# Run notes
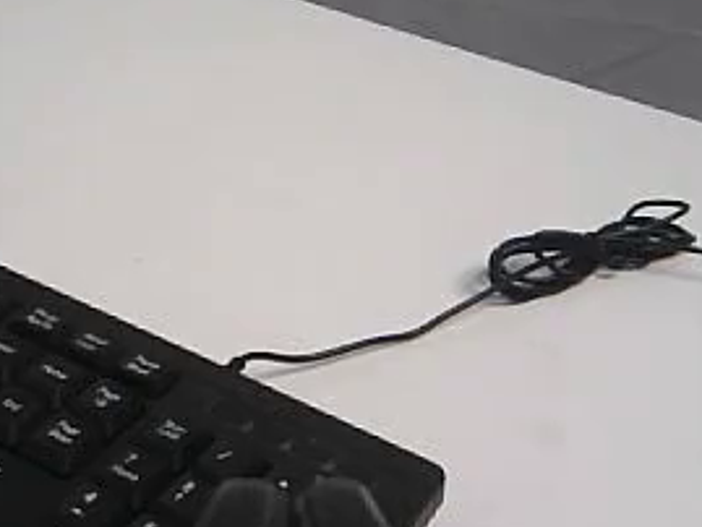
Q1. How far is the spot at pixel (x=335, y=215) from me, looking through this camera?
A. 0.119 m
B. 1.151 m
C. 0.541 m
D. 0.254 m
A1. C

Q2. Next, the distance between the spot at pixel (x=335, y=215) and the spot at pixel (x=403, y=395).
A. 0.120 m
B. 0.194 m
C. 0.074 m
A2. A

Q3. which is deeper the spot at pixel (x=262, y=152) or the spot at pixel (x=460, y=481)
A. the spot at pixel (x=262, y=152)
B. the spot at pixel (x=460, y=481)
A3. A

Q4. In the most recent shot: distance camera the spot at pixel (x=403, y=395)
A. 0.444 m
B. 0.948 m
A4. A

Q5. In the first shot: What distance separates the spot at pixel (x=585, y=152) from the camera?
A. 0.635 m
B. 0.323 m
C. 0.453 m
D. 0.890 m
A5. A

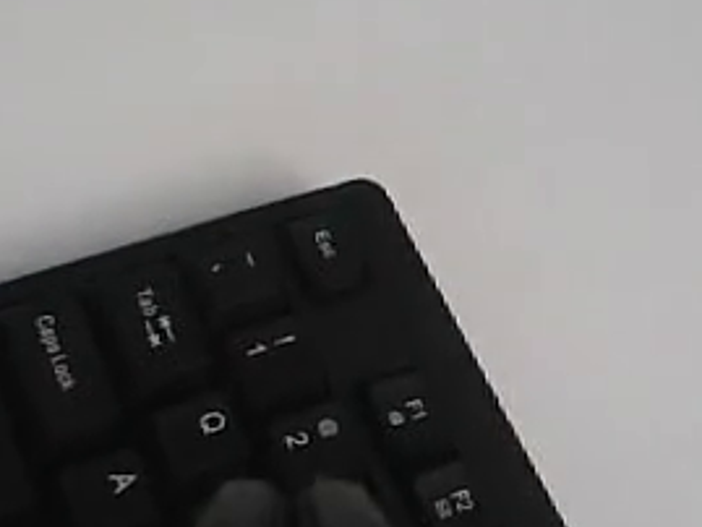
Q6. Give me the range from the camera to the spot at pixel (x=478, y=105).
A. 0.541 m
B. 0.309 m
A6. B

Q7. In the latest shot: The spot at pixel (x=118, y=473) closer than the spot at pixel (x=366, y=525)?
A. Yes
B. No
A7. B

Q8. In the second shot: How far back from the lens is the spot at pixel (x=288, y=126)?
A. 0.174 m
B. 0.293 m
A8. B

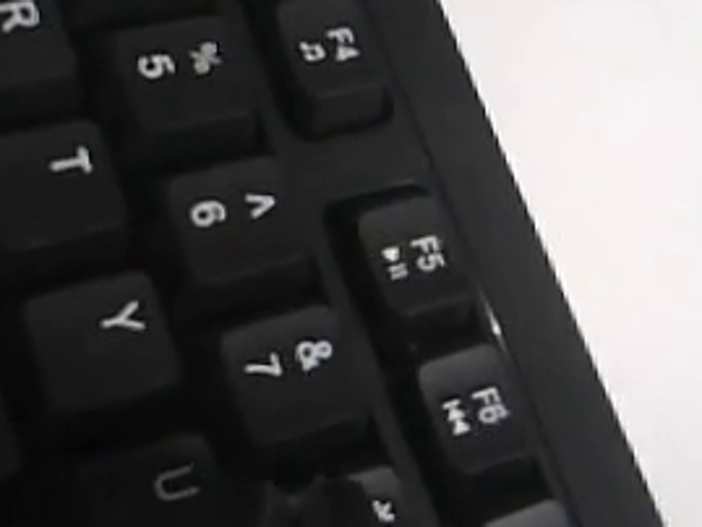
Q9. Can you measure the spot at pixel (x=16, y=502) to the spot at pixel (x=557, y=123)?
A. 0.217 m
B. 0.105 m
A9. B

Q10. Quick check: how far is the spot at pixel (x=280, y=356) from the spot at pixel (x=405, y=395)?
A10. 0.015 m

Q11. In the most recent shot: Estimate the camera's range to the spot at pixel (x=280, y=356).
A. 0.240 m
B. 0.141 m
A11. B

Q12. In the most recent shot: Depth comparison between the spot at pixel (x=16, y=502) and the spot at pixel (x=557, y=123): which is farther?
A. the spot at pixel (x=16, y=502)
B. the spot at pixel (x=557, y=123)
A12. B

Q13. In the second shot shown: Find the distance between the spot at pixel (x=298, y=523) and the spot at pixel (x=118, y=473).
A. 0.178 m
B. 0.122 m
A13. B

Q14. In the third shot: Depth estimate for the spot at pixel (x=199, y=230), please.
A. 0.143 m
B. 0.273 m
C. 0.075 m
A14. A

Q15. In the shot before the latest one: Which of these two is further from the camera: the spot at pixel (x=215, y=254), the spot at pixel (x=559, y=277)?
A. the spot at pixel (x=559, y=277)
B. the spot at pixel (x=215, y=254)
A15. A

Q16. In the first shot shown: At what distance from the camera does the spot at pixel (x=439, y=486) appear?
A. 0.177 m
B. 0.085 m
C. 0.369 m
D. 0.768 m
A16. C

